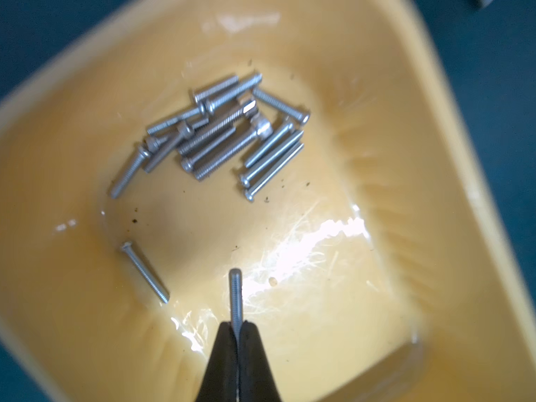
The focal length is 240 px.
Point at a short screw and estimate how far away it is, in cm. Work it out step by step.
Location: (300, 114)
Opposite edges: (254, 95), (308, 119)
Apparent span = sqrt((308 - 254)**2 + (119 - 95)**2) = 59 px
True span ~ 3.2 cm
Depth = focal length * true span / apparent span = 240 * 3.2 / 59 = 13.0 cm
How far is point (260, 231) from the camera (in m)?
0.140
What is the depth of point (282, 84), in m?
0.126
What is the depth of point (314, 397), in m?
0.163
